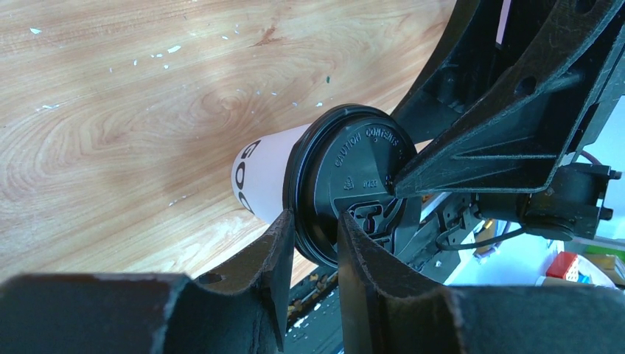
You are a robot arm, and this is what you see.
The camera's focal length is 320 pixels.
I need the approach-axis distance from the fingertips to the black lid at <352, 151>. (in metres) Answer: About 0.027m
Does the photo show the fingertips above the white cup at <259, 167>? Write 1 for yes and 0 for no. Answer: 0
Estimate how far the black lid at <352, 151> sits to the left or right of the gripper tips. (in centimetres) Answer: Right: 1.8cm
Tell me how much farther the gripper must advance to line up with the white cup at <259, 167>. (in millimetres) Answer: About 47mm
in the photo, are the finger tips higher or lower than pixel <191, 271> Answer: Higher
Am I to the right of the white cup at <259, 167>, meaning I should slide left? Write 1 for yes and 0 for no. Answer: 1
